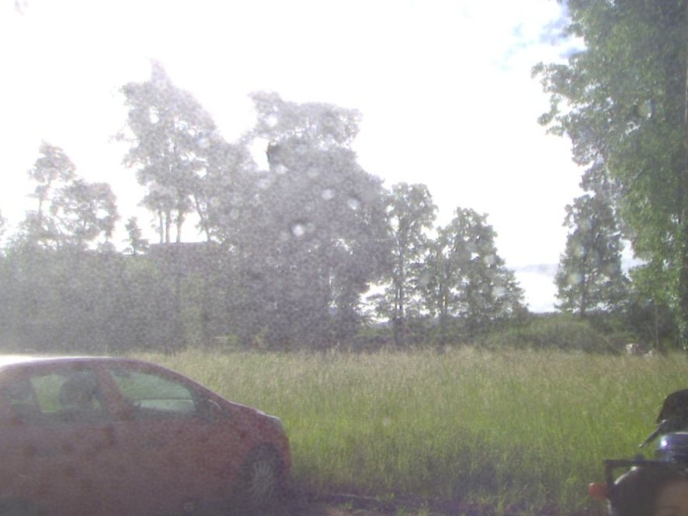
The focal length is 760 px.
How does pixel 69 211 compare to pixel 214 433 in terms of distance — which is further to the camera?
pixel 69 211

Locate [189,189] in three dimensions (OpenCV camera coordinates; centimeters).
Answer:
(-1011, -423, 5064)

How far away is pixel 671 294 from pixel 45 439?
25966 mm

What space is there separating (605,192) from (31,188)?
2237 inches

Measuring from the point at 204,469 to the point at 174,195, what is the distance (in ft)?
151

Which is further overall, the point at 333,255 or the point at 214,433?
the point at 333,255

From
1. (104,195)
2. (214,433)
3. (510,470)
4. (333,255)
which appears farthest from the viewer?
(104,195)

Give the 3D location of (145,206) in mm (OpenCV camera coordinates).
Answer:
(-14720, -3499, 57210)

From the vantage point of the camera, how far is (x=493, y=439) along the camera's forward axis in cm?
714

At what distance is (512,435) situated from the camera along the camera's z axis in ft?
23.1

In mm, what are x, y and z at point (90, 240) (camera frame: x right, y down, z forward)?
(-24212, -1449, 73570)

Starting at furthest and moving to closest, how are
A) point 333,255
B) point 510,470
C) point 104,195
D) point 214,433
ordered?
1. point 104,195
2. point 333,255
3. point 510,470
4. point 214,433

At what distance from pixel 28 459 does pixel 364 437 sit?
3.95 m

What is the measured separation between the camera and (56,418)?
5.60m

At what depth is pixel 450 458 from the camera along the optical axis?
7.13m

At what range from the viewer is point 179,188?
5013 cm

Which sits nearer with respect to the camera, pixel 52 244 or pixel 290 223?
pixel 290 223

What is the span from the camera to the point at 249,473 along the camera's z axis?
21.1 ft

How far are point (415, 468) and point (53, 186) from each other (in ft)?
258

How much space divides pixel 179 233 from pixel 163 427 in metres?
51.8

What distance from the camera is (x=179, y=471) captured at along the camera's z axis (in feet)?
18.9

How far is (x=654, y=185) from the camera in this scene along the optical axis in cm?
2614

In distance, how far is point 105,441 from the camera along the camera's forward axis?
5.26m
